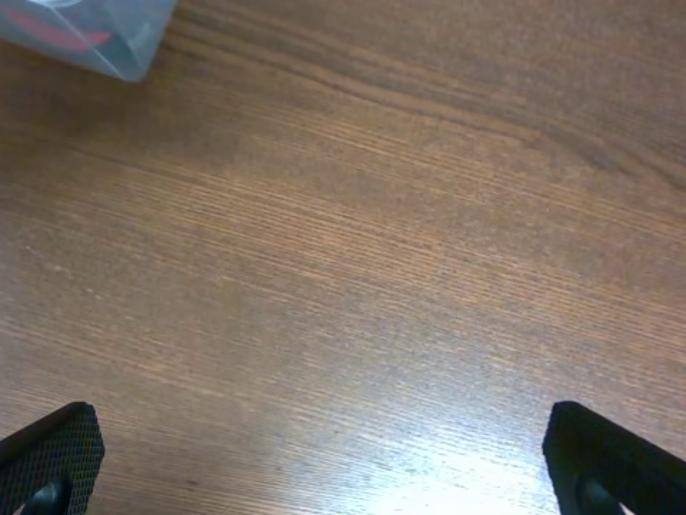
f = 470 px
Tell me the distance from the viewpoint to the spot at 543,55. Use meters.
~0.279 metres.

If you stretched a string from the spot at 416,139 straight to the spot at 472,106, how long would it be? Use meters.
~0.039 metres.

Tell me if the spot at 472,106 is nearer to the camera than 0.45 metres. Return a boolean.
True

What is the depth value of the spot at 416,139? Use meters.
~0.266 metres.

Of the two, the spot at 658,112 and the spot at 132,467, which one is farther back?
The spot at 658,112.

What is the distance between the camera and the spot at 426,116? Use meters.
~0.267 metres.

